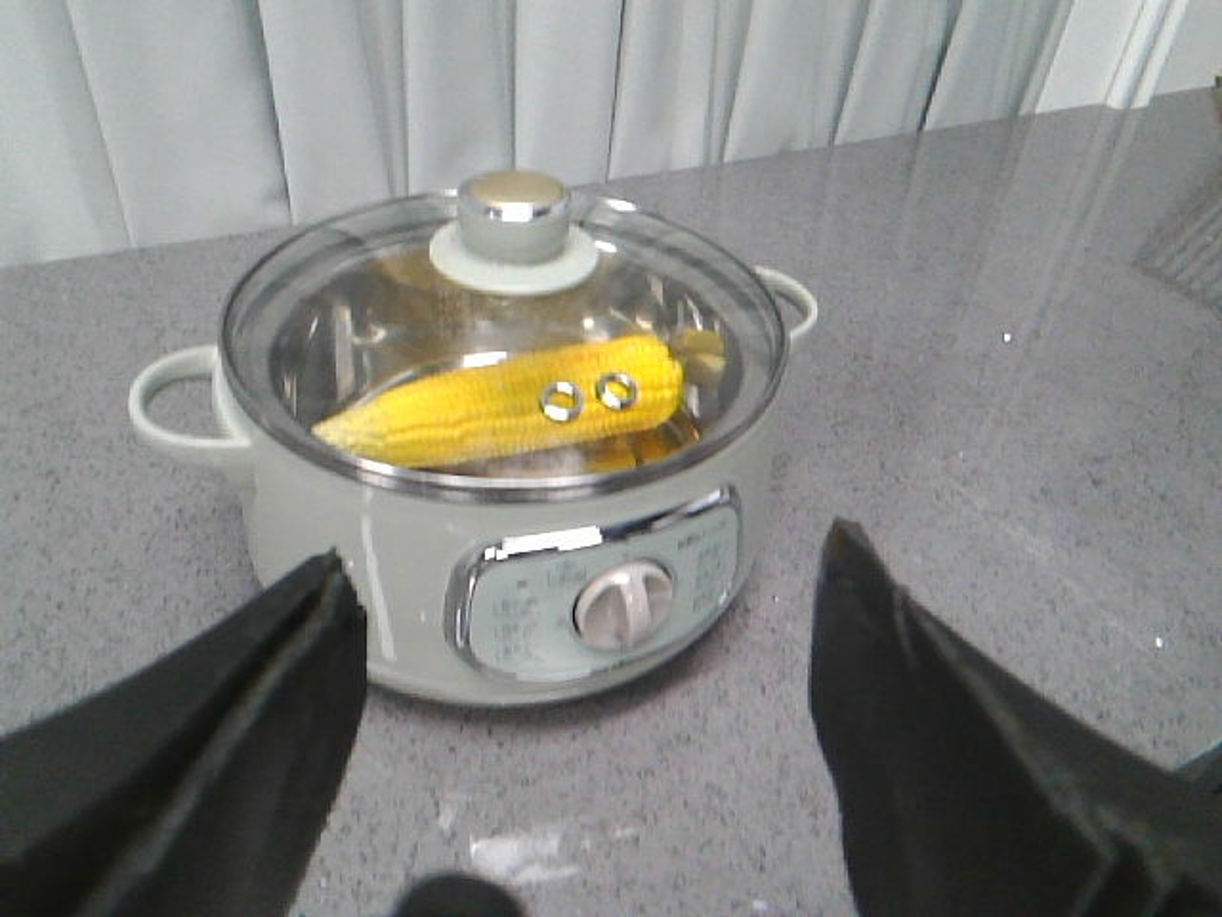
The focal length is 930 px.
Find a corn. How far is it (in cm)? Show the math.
Position in the image: (506, 405)
Edges: (492, 364), (509, 456)
Size in pixels = sqrt((509 - 492)**2 + (456 - 364)**2) = 94 px
True size ~ 4.3 cm
Depth = focal length * true size / size in pixels = 930 * 4.3 / 94 = 42.5 cm
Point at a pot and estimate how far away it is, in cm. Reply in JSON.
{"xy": [501, 459], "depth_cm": 42.9}
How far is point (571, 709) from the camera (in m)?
0.41
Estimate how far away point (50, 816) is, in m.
0.06
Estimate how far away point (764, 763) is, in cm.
39.2
